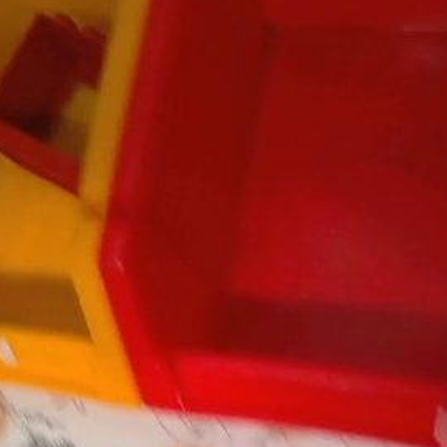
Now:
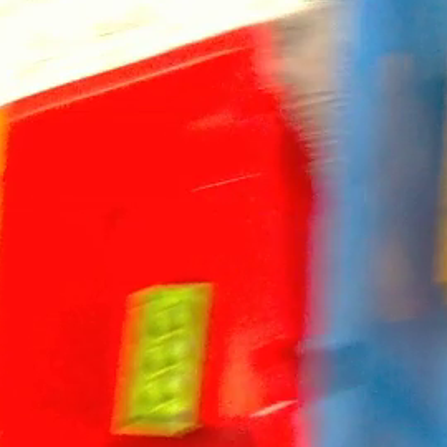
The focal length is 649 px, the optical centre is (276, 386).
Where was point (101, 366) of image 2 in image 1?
[217, 210]
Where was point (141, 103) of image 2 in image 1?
out of view
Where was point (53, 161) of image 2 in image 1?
out of view
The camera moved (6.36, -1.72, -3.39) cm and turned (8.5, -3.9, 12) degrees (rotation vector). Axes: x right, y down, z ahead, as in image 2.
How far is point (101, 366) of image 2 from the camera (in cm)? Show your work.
In image 1: (217, 210)
Lens distortion: small
Corrected for the turn = (217, 210) rotated by (-8.5, 3.9, -12) degrees = (238, 321)
Disparity in x = 238 - 101 = 137 px
Pixels from centre = 238 - 276 = -38 px
Depth = (focal length * move right - pixels from centre * move ahead) / disparity = (649 * 6.36 - (-38) * (-3.39)) / 137 = (4127.64 - 128.82) / 137 = 3998.82 / 137 = 29.2 cm
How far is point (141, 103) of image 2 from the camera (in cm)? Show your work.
In image 1: out of view, so can't triangulate
Estimated depth: about 25.0 cm
